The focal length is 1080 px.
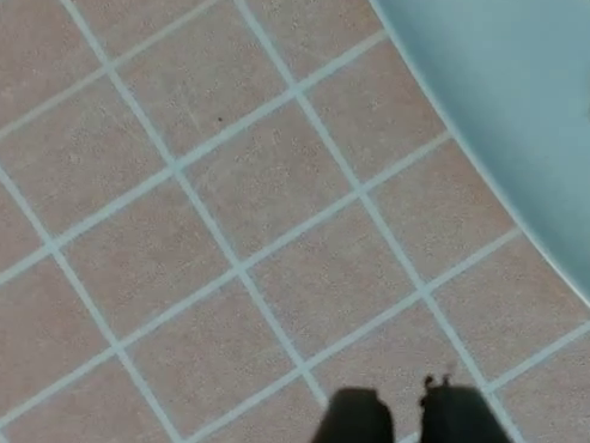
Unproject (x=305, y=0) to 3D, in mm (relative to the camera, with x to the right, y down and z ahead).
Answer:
(4, -72, 352)

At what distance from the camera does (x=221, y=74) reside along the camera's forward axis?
35.5cm

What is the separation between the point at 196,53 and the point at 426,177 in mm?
85

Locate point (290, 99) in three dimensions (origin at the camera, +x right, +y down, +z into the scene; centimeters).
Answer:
(-0.2, -4.0, 35.4)

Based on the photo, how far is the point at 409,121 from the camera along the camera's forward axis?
351 mm

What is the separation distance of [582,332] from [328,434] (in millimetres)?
263

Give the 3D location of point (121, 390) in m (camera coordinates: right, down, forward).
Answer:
(-0.056, 0.055, 0.361)

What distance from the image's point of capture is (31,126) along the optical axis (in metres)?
0.360

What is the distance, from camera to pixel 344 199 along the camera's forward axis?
1.160ft

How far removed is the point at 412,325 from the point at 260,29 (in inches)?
4.29

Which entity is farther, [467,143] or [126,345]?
[126,345]

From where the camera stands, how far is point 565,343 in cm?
35.0

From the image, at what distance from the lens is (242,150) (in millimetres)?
356

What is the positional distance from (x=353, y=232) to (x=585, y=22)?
10.1cm

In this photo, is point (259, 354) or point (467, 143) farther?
point (259, 354)

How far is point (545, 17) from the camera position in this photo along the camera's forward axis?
34.0cm

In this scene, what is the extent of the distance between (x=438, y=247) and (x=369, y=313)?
0.031m

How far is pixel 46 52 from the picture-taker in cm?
35.9

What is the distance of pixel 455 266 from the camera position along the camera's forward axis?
352 mm

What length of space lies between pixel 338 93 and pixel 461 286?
7.5cm
